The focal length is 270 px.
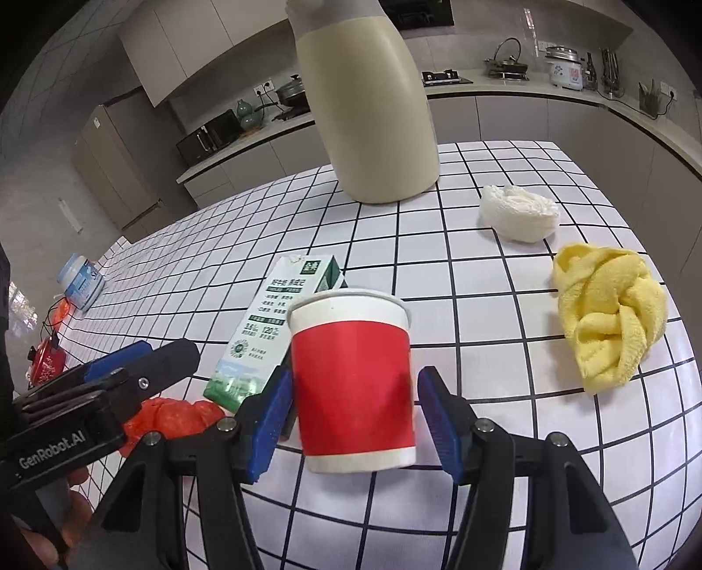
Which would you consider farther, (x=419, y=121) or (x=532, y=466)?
(x=419, y=121)

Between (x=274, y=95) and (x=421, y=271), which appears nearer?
(x=421, y=271)

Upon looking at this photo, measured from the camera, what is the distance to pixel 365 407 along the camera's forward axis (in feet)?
0.311

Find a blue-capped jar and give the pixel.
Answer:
(81, 280)

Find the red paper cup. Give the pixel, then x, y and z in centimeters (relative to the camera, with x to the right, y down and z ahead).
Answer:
[351, 386], at (-0.1, 3.2, 9.8)

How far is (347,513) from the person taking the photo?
11.2cm

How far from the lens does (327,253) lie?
252mm

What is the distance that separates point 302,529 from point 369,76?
33.6 centimetres

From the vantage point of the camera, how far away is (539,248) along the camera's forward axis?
17.8 centimetres

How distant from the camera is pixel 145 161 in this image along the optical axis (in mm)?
1359

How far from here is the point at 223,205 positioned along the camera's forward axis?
1.494 ft

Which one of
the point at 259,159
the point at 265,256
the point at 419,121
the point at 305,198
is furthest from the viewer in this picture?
the point at 259,159

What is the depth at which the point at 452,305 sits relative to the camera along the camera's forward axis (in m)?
0.175

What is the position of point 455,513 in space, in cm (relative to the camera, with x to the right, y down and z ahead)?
(5.1, 10.6, 9.6)

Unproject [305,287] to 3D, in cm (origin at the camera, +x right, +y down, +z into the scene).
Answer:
(-3.2, -0.9, 17.7)

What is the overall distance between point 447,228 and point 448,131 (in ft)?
4.344

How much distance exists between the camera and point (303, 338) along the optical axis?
0.369 feet

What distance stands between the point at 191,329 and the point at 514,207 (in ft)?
1.067

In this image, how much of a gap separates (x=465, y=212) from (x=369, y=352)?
193 millimetres
